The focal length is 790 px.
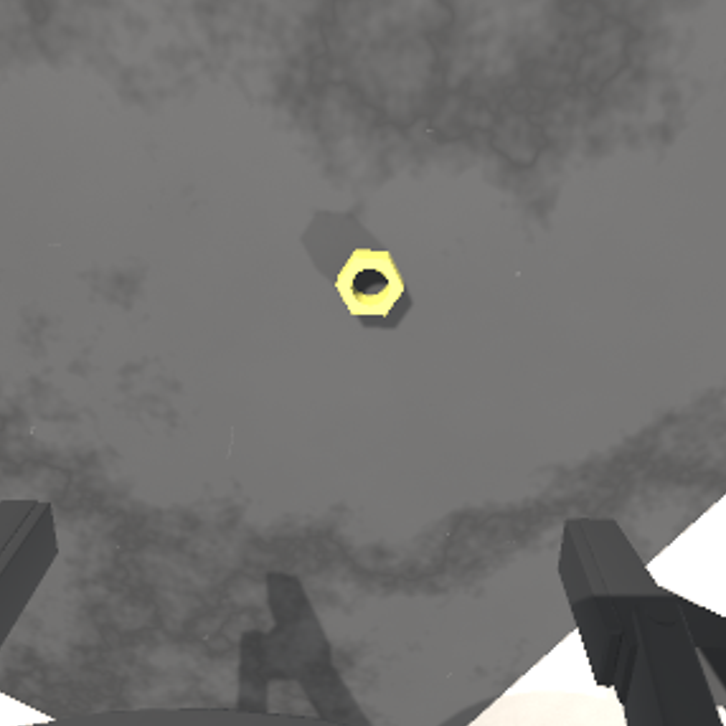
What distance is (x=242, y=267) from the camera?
22.5 centimetres

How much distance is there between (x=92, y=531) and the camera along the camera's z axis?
262 mm

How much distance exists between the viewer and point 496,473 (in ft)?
0.821

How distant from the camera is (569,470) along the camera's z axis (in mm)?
249

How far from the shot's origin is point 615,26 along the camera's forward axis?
0.649 feet

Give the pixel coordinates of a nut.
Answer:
(369, 300)

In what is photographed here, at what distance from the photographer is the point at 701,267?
0.222 meters

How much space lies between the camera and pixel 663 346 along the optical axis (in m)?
0.232

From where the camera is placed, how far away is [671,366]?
23.4 cm
